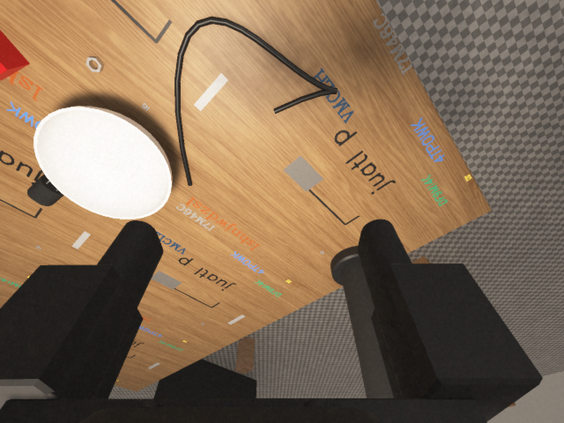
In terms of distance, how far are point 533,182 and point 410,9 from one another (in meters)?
1.128

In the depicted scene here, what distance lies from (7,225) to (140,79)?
332mm

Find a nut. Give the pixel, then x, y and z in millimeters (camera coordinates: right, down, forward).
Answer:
(92, 66), at (-193, -148, 277)

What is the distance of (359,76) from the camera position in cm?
28.9

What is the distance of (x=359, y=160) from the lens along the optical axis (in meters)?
0.351

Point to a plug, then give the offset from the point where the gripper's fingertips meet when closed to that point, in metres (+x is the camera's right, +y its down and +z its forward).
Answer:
(44, 192), offset (-0.288, -0.036, 0.220)

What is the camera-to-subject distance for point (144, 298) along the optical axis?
53.0cm

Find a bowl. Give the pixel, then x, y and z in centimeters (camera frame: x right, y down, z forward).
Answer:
[103, 161], at (-22.5, -6.3, 34.2)

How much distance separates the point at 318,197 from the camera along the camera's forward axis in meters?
0.387

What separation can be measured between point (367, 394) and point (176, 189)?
0.347 meters

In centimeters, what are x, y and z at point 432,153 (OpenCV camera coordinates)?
(19.2, -7.4, 34.6)

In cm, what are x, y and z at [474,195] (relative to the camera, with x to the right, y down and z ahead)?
(27.5, -2.3, 38.8)

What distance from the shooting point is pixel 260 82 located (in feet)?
0.954

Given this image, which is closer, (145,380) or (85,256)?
(85,256)

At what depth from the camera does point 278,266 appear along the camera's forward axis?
0.478 m

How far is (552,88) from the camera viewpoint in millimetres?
1127

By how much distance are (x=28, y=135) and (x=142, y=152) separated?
131 mm

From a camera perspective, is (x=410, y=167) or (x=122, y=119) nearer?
(x=122, y=119)

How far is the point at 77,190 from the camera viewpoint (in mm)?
337
